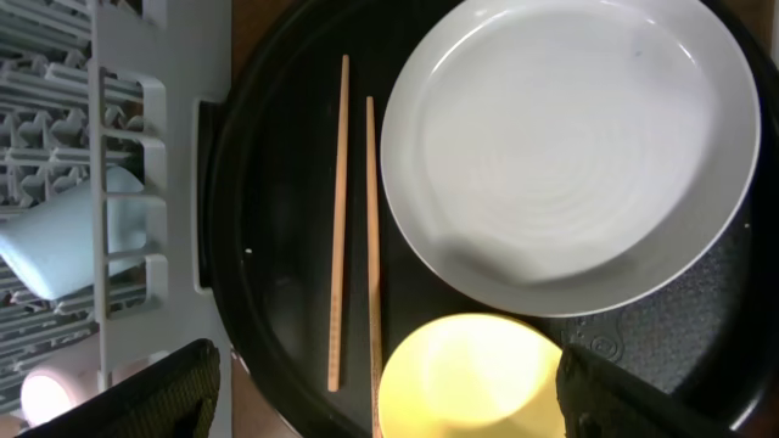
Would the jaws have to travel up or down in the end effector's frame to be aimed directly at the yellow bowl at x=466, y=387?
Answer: Move down.
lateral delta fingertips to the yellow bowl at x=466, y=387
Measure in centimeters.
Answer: From here, 5 centimeters right.
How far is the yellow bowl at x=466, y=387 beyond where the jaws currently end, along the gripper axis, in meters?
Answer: Roughly 0.12 meters ahead of the tips.
